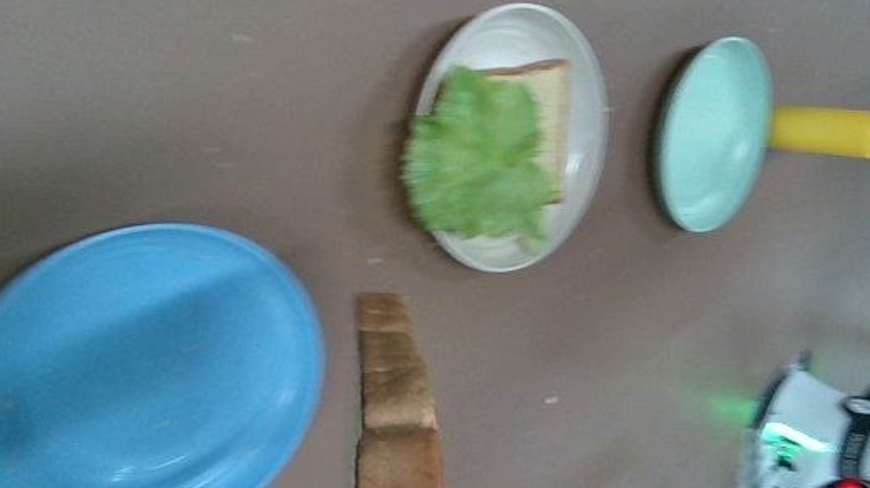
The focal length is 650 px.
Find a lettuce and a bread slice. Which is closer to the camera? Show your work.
Lettuce: at (474, 177), depth ≈ 45.9 cm
Bread slice: at (400, 457), depth ≈ 12.8 cm
Comparison: 12.8 < 45.9
Closer to the camera: bread slice
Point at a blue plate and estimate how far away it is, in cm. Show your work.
Pixel: (716, 114)
Edges: (698, 232), (725, 38)
Apparent span = √((725 - 698)² + (232 - 38)²) = 196 px
Actual span ≈ 19.9 cm
Depth = focal length × actual span / apparent span = 650 × 19.9 / 196 = 66.0 cm
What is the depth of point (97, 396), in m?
0.36
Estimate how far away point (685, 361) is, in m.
0.82
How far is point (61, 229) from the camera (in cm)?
33.5
